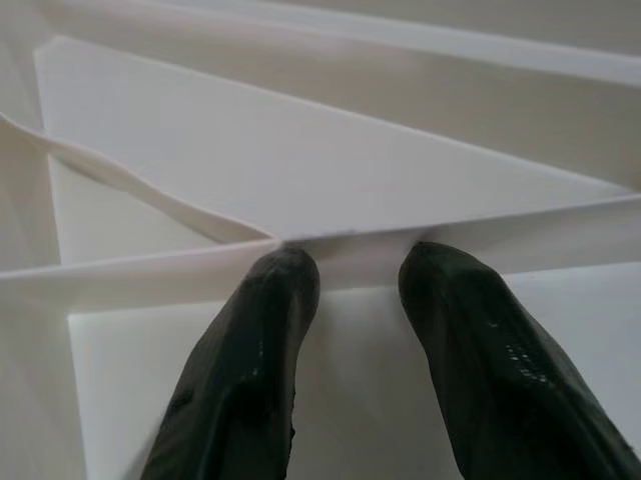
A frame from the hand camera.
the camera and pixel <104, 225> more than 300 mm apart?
No

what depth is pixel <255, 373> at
About 6.1 cm

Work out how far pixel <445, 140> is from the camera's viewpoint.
About 13.6 cm

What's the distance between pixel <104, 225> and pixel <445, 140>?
About 11.5 cm

